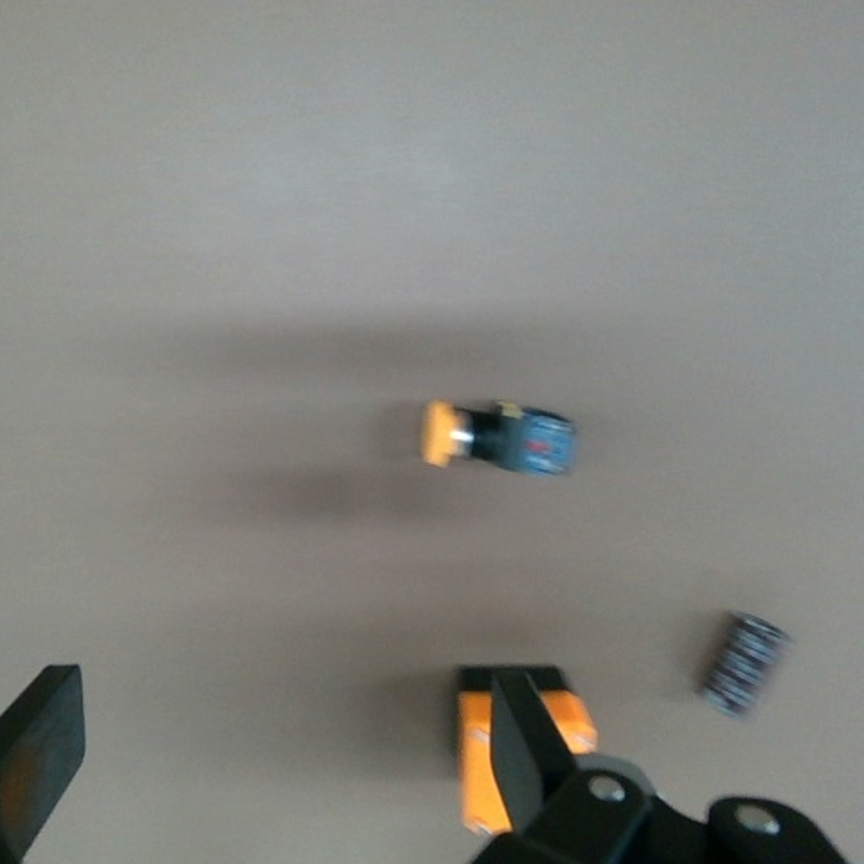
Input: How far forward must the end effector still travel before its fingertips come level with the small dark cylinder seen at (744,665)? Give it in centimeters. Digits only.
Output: 27.1
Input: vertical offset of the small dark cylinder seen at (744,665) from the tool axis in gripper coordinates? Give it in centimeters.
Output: 12.3 down
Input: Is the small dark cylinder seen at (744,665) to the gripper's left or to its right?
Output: right
